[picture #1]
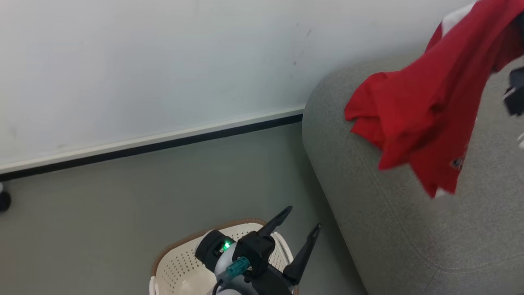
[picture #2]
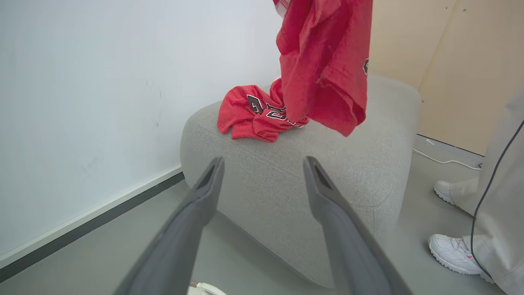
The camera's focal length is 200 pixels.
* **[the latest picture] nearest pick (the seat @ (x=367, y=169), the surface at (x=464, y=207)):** the seat @ (x=367, y=169)
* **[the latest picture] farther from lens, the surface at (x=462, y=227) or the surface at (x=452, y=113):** the surface at (x=452, y=113)
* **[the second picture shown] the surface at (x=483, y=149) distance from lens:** 118.7 cm
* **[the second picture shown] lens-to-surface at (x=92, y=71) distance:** 43.6 cm
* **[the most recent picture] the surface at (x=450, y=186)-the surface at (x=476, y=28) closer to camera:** the surface at (x=450, y=186)
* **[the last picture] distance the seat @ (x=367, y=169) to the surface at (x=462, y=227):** 69.6 cm
